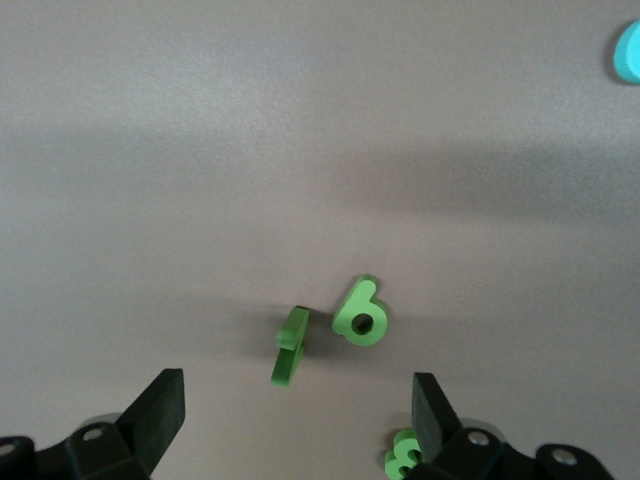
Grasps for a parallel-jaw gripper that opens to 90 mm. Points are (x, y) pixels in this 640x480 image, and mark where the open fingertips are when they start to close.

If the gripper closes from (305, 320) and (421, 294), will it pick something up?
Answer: No

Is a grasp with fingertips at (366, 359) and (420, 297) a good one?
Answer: No

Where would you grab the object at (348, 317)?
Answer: [[337, 354], [389, 256]]

